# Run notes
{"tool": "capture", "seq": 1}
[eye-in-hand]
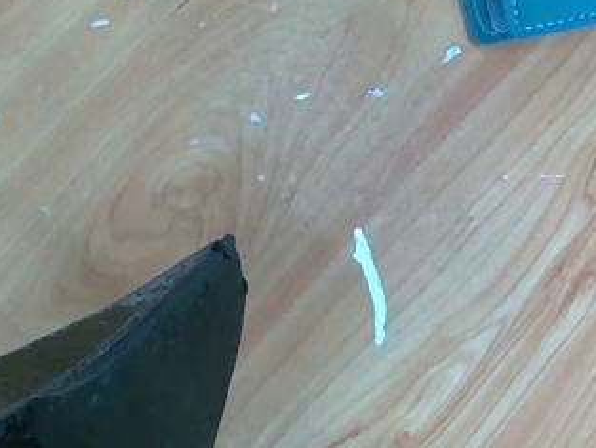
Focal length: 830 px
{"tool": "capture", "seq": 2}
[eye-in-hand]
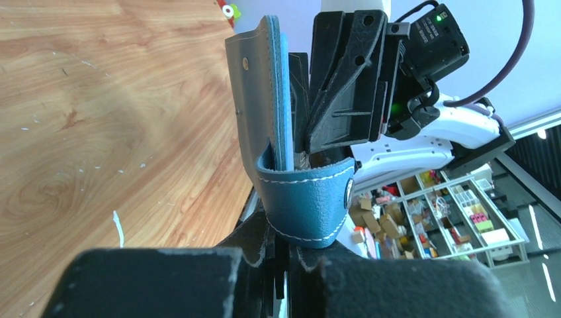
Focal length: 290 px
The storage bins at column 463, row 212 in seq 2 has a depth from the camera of 423.4 centimeters.
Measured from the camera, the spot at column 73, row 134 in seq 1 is 21.7 centimeters away.
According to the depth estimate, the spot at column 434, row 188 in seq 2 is 452.8 centimeters from the camera.
